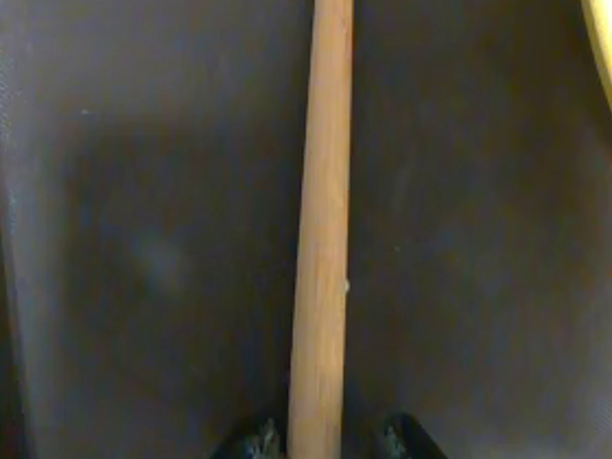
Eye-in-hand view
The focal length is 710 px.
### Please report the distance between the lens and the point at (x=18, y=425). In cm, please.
9.8cm

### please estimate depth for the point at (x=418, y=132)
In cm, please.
9.6cm

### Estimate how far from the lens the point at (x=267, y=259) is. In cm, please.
9.7cm

